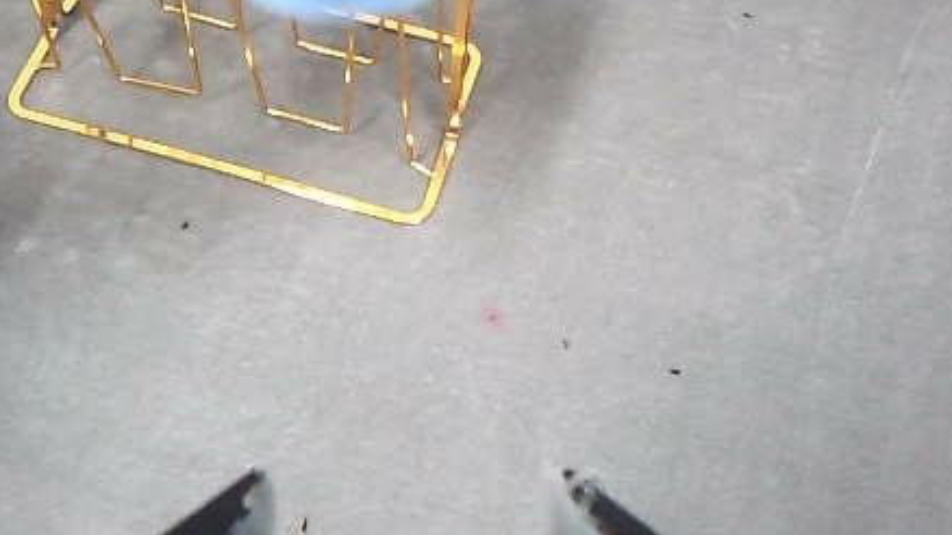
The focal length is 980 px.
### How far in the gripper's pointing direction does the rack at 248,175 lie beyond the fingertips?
370 millimetres.

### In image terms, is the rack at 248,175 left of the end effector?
Yes

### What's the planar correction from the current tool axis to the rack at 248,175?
90 millimetres to the left, 45 millimetres down.

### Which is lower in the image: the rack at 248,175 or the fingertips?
The fingertips.

